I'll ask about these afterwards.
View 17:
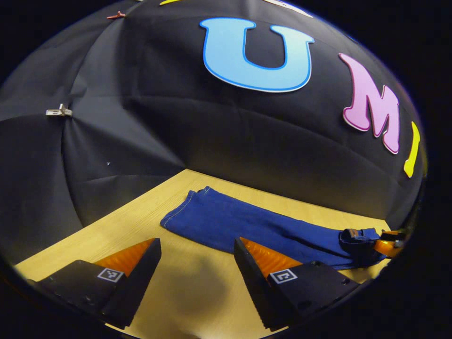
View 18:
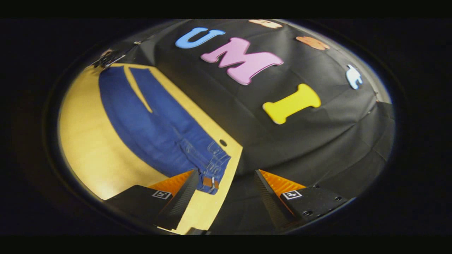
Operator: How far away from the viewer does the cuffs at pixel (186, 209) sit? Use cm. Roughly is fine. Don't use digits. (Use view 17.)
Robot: thirty-four centimetres
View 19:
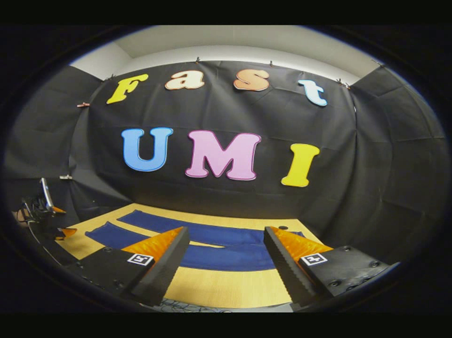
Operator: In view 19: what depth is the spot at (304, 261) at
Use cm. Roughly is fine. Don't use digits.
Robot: six centimetres
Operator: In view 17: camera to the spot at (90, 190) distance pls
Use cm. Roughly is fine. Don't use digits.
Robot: thirty-seven centimetres
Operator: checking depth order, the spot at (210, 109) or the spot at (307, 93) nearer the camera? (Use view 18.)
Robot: the spot at (307, 93)
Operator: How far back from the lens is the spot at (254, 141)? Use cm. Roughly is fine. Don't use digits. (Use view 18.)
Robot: sixty-three centimetres
